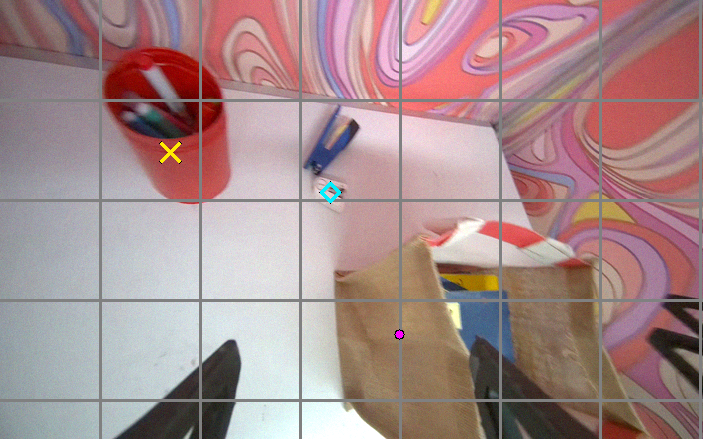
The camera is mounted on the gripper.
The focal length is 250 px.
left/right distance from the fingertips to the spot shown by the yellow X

Left 183mm

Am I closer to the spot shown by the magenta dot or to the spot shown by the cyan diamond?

The spot shown by the magenta dot

